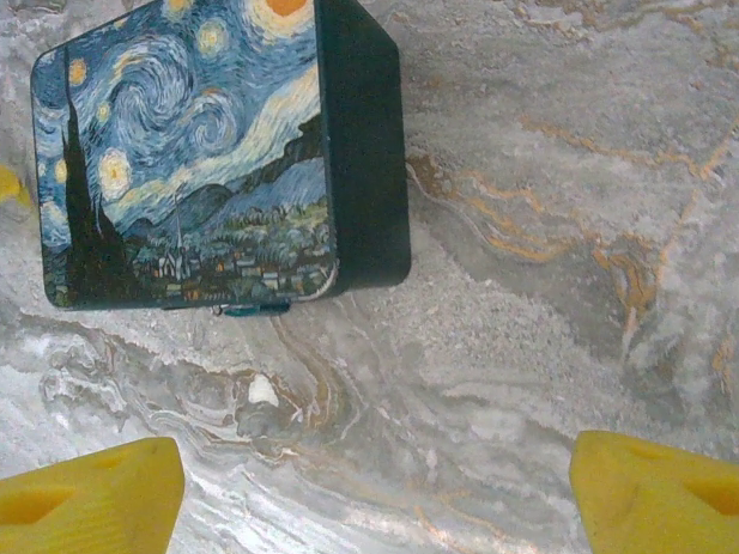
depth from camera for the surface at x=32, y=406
37.6 cm.

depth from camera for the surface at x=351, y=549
24.6 cm.

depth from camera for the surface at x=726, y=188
16.9 cm.

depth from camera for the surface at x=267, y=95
16.9 cm.

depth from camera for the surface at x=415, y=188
22.4 cm.

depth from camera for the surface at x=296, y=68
16.3 cm.

